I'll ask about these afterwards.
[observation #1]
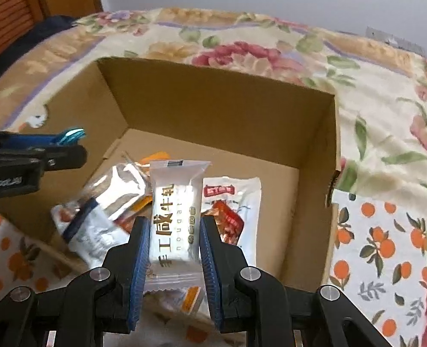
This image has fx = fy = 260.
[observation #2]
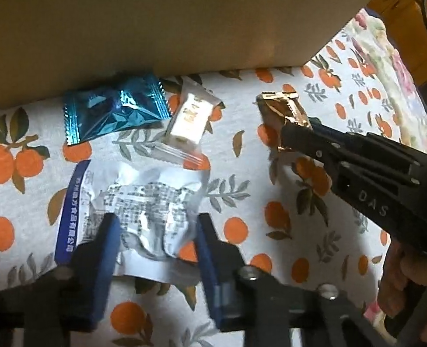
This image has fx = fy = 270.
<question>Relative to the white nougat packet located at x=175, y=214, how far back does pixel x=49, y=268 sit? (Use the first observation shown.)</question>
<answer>4.9 inches more distance.</answer>
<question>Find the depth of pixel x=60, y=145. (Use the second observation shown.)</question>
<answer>Estimated at 5.9 inches.</answer>
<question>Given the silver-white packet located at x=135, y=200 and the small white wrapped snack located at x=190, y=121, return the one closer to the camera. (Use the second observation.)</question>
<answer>That would be the silver-white packet.</answer>
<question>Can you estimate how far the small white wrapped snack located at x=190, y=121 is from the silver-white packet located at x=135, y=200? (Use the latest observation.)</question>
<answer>Somewhere around 2.9 inches.</answer>
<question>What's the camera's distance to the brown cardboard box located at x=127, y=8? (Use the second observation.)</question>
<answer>I'd say 4.3 inches.</answer>
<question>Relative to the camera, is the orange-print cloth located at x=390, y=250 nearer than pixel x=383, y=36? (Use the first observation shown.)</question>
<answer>yep</answer>
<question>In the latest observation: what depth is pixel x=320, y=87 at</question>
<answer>11.3 inches or so.</answer>
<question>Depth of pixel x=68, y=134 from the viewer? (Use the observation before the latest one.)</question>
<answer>Estimated at 7.2 inches.</answer>
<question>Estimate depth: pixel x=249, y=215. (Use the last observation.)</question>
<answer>Looks like 7.7 inches.</answer>
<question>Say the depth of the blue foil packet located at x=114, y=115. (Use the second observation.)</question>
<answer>Roughly 6.3 inches from the viewpoint.</answer>
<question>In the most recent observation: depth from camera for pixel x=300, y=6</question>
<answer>Depth: 6.4 inches.</answer>
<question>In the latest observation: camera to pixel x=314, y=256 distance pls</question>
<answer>Looks like 8.3 inches.</answer>
